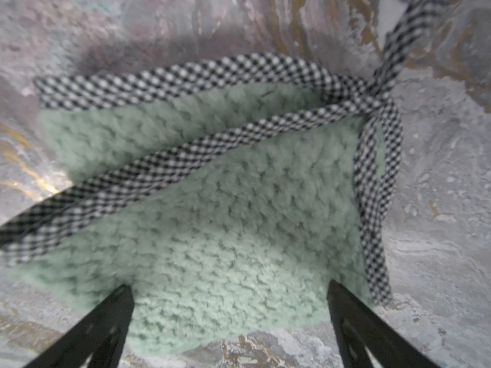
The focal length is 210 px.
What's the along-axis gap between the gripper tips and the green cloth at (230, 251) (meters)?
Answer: About 0.006 meters
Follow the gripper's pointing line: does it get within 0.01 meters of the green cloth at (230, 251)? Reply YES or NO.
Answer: NO
